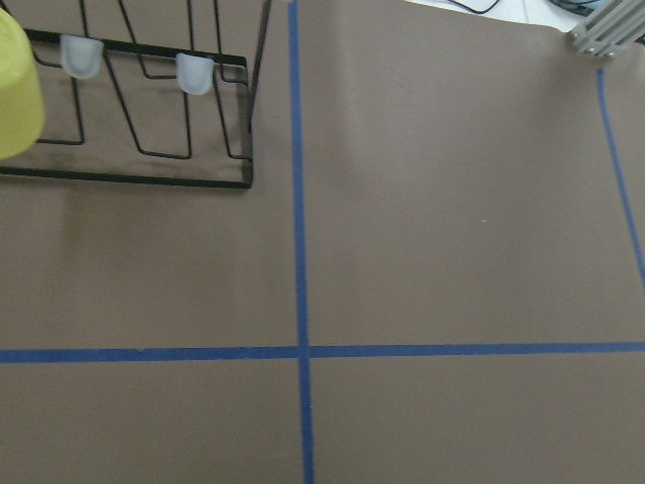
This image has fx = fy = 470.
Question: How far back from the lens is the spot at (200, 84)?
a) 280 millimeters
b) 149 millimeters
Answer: a) 280 millimeters

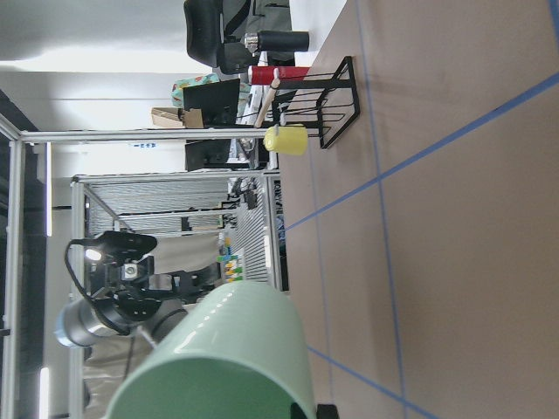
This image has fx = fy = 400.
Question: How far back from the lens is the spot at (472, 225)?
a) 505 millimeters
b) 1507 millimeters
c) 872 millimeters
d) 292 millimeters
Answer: a) 505 millimeters

